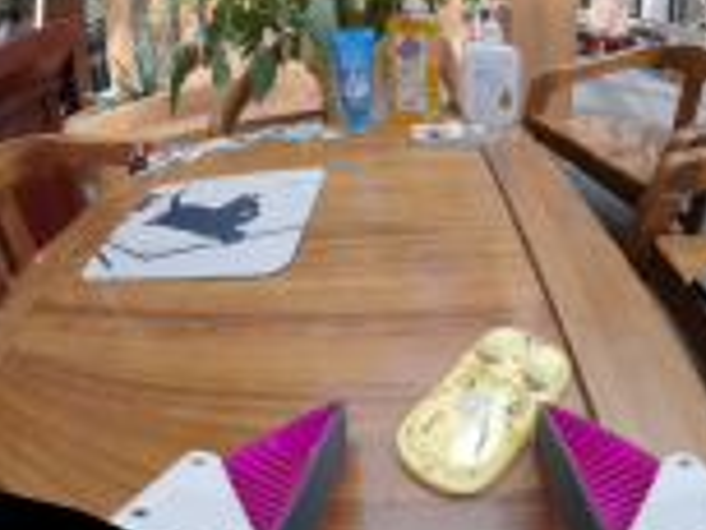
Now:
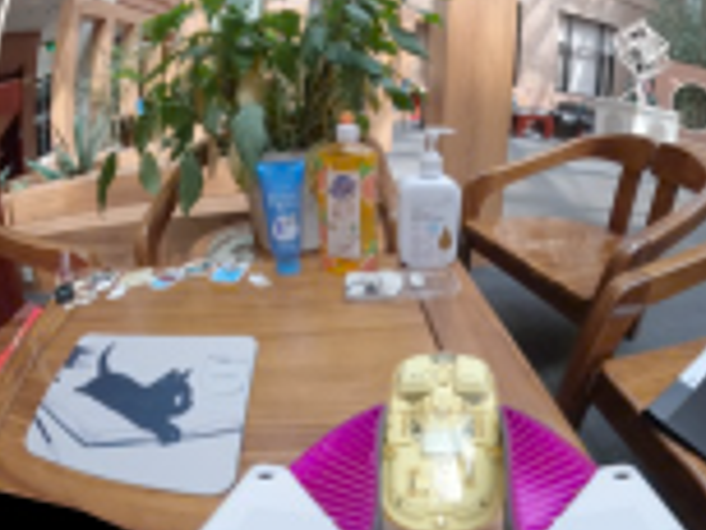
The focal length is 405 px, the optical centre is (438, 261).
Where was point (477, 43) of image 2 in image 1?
out of view
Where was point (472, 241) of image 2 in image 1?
[541, 134]
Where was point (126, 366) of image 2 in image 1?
[199, 198]
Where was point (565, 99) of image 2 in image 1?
[638, 23]
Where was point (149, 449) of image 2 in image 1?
[211, 250]
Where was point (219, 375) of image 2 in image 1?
[287, 194]
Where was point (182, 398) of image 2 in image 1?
[250, 212]
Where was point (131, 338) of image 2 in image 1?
[205, 181]
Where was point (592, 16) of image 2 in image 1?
out of view
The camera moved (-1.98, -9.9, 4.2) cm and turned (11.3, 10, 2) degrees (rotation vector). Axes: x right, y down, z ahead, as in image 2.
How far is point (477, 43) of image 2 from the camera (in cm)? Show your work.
In image 1: out of view, so can't triangulate
Estimated depth: about 146.5 cm
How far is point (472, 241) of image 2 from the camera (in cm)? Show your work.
In image 1: (541, 134)
Lens distortion: too large to triangulate
Estimated depth: about 128.6 cm
